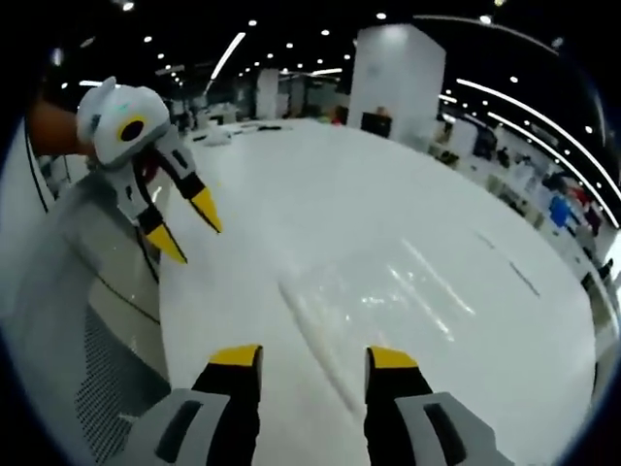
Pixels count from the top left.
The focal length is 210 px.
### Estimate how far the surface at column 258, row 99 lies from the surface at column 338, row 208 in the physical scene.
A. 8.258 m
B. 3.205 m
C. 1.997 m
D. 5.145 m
D.

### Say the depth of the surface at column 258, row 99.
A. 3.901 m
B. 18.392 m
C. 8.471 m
A.

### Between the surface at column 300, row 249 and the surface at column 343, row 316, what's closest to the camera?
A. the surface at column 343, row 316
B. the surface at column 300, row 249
A.

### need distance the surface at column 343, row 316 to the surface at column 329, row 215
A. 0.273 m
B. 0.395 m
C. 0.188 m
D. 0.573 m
C.

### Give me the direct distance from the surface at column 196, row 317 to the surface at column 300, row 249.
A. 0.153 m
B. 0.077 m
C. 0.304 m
A.

